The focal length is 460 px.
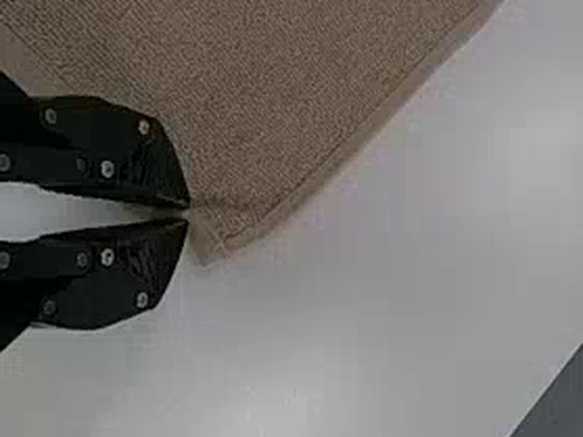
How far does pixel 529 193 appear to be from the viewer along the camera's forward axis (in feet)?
0.90

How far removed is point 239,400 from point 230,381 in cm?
1.1

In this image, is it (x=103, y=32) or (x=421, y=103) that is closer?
(x=103, y=32)

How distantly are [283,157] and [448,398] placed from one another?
179mm

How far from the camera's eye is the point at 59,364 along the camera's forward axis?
214 millimetres

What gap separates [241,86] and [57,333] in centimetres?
13.9

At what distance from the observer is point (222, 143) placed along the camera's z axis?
0.22 meters

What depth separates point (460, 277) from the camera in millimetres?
268

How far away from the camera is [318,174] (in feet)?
0.77

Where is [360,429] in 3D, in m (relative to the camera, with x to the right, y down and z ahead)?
(0.040, 0.121, 0.259)

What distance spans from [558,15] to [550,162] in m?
0.09

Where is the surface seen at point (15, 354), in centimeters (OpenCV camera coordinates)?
(-11.8, 5.8, 20.9)

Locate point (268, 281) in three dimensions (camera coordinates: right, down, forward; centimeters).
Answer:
(-1.1, 3.2, 23.6)

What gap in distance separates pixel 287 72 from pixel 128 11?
0.08 m

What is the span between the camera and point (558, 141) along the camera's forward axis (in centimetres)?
27.8

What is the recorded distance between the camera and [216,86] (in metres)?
0.22

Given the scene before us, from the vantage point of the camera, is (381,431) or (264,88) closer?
(264,88)

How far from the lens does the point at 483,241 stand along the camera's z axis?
10.62 inches

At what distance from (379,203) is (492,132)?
0.09 meters

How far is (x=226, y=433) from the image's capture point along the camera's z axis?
238mm
